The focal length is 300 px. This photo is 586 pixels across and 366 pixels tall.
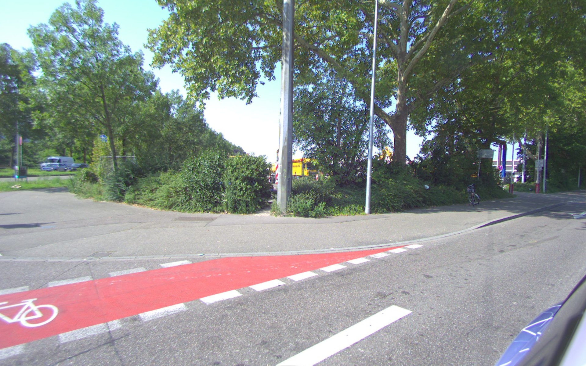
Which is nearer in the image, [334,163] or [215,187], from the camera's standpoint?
[215,187]

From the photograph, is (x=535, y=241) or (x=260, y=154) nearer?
(x=535, y=241)

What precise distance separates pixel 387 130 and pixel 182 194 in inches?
355

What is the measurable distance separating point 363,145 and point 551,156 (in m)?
36.5

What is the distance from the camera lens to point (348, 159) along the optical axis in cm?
1307

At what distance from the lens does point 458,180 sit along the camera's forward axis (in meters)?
18.4

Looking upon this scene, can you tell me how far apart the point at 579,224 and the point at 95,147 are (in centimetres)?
2214

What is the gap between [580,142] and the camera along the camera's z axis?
115ft

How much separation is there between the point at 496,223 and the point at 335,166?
19.8 feet

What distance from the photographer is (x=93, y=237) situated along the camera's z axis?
6969 mm

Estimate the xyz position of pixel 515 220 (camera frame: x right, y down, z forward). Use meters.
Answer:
(8.58, 1.49, 11.47)

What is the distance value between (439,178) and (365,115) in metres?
7.32

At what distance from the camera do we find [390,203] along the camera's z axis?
12.0 m

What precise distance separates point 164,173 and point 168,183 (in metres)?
0.77

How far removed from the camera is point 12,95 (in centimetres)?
1712

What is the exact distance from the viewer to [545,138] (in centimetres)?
3487

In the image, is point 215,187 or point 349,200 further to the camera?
point 349,200

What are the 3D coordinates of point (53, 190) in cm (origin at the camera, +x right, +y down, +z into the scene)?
(-1413, 61, 1815)

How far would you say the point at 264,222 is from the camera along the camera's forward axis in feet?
29.2

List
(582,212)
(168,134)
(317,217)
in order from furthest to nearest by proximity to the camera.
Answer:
1. (168,134)
2. (582,212)
3. (317,217)

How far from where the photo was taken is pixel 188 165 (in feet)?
37.1

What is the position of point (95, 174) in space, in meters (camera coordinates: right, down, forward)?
(-10.80, -0.29, 16.88)

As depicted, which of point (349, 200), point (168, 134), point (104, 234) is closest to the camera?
point (104, 234)
